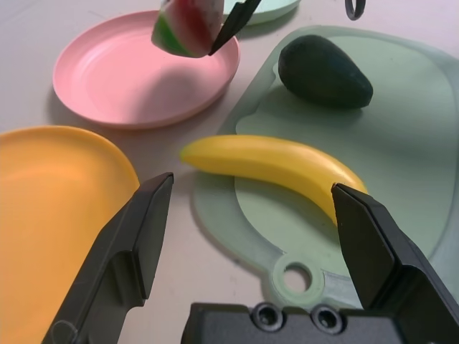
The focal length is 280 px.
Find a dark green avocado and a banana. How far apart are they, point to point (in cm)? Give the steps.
Dark green avocado: pixel (318, 72), depth ≈ 25.3 cm
Banana: pixel (294, 165), depth ≈ 20.4 cm
Gap across the image ≈ 9.1 cm
Depth gap = 25.3 - 20.4 = 4.9 cm
Straight-line distance = sqrt(gap across the image^2 + depth gap^2) = sqrt(9.1^2 + 4.9^2) = 10.3 cm
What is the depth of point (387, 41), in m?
0.350
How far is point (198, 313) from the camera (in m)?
0.060
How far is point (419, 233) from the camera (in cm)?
20.3
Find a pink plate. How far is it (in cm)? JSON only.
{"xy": [113, 78], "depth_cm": 31.3}
